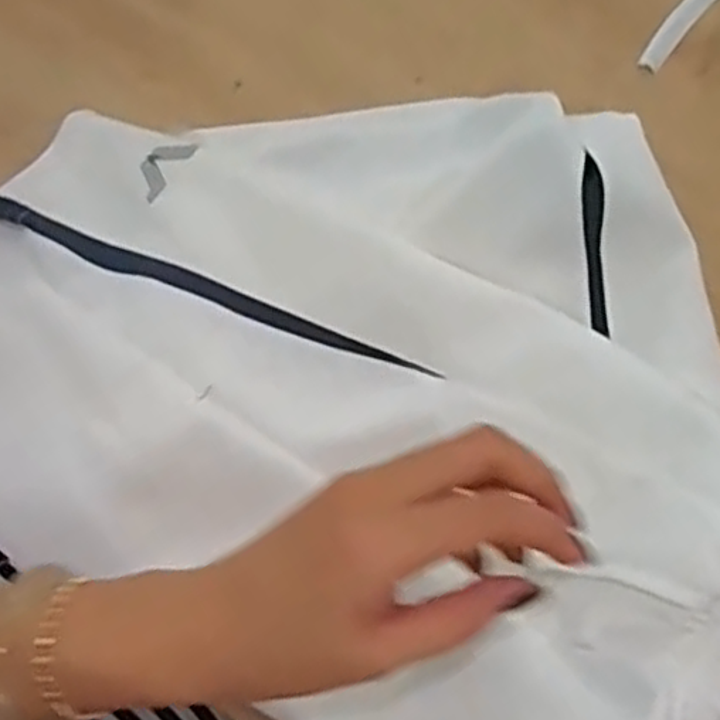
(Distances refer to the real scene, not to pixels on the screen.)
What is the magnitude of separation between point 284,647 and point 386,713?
0.352 feet

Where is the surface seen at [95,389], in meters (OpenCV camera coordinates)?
(-0.128, 0.014, 0.432)

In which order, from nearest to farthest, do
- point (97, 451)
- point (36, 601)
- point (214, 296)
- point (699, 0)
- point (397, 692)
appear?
point (36, 601) → point (397, 692) → point (97, 451) → point (214, 296) → point (699, 0)

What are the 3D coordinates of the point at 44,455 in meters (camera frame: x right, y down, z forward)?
(-0.148, 0.045, 0.419)

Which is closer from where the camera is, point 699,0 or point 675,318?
point 675,318

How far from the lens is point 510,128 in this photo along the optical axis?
455 mm

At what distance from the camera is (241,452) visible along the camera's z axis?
16.45 inches

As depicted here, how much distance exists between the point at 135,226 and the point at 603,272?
9.71 inches

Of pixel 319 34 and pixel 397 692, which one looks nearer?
pixel 397 692

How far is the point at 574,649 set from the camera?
1.194ft

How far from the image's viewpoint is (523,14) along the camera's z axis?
0.54m

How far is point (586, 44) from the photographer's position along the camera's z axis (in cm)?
52.5

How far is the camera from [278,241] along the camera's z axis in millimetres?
473

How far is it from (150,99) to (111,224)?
94 millimetres

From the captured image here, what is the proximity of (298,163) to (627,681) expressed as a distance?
0.32 meters

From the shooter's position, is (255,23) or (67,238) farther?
(255,23)

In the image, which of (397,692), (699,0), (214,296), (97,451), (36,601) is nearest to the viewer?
(36,601)

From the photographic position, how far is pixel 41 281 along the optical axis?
461 millimetres

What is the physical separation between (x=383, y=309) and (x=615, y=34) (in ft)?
0.76

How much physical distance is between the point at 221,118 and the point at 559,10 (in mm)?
216

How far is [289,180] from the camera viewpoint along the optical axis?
1.600 feet

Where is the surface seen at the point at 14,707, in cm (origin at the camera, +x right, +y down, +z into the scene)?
(-12.1, 12.3, 31.2)

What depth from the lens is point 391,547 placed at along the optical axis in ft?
0.91
